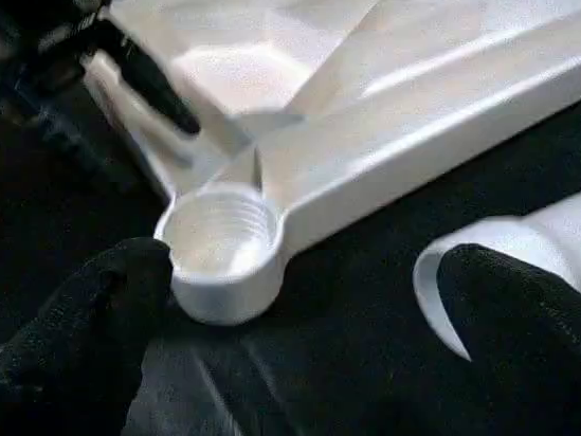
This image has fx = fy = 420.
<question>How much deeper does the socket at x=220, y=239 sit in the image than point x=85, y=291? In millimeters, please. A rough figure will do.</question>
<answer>131 mm</answer>
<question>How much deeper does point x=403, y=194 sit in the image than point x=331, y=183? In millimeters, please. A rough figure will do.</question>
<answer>44 mm</answer>
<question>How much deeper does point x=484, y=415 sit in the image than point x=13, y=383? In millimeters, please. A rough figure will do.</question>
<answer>115 mm</answer>
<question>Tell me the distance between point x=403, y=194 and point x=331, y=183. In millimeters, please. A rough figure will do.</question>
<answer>66 mm</answer>
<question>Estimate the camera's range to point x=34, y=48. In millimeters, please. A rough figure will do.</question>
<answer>215 mm</answer>
